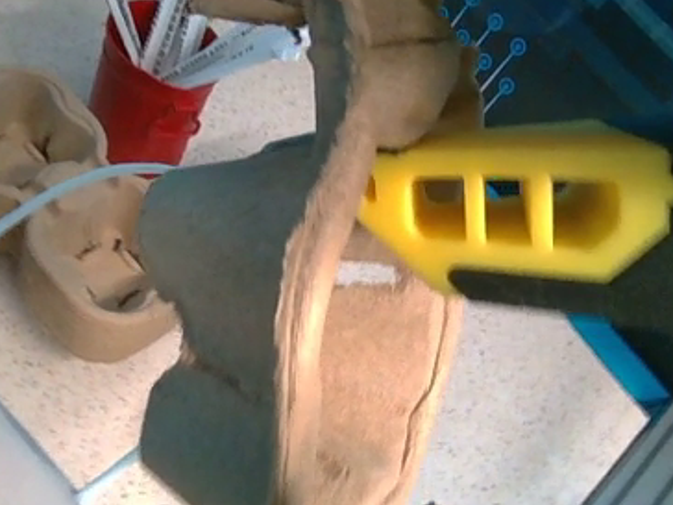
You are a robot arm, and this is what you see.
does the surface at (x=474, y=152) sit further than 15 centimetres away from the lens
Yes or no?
no
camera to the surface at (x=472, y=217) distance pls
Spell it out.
twelve centimetres
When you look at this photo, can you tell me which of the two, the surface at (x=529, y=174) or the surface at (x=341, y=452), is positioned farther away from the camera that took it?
the surface at (x=341, y=452)
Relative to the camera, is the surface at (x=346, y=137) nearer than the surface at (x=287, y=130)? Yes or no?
yes
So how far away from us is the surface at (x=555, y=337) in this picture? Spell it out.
seventy-five centimetres
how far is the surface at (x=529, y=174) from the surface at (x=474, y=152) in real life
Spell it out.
one centimetre
